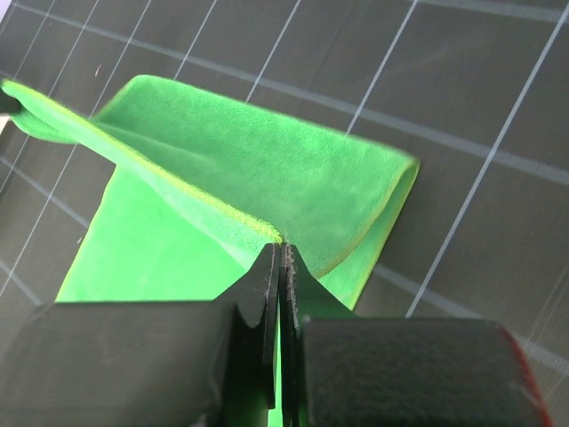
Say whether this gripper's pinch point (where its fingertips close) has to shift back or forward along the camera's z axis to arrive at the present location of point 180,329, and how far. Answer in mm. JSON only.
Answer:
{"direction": "back", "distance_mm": 116}

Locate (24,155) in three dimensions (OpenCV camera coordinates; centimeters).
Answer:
(-35.6, -7.9, 46.9)

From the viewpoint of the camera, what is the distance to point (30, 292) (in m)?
0.406

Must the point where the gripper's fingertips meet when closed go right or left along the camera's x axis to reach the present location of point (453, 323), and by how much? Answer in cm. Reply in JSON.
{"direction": "right", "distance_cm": 1.9}

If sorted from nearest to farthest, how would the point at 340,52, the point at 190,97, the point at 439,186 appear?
1. the point at 439,186
2. the point at 340,52
3. the point at 190,97

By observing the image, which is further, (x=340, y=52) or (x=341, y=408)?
(x=340, y=52)

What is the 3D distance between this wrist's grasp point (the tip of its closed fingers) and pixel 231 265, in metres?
0.162

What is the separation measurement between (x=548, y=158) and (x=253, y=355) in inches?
10.08

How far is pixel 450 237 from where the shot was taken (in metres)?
0.240

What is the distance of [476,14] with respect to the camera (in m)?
0.264

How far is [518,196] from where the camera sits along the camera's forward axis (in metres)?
0.228

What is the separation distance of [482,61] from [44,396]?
30.8cm

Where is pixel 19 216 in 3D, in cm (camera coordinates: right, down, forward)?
(-34.5, 0.5, 44.5)

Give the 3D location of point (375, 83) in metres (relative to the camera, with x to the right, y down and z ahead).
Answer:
(0.074, -0.107, 0.286)

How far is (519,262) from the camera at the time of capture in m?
0.221

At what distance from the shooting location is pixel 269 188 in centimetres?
29.0

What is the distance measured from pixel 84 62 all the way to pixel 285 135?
0.336m

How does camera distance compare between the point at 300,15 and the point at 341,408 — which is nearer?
the point at 341,408

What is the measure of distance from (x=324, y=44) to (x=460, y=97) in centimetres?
12.9

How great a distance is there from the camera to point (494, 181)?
0.236 meters

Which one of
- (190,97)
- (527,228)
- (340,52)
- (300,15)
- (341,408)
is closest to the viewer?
(341,408)

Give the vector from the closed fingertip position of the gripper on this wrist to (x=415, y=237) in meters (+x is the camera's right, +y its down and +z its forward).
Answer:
(0.096, 0.000, 0.100)

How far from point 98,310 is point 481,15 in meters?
0.325

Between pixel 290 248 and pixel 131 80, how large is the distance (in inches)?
14.49

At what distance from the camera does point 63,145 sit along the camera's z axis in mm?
438

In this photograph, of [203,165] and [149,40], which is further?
[149,40]

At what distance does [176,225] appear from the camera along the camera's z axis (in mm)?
329
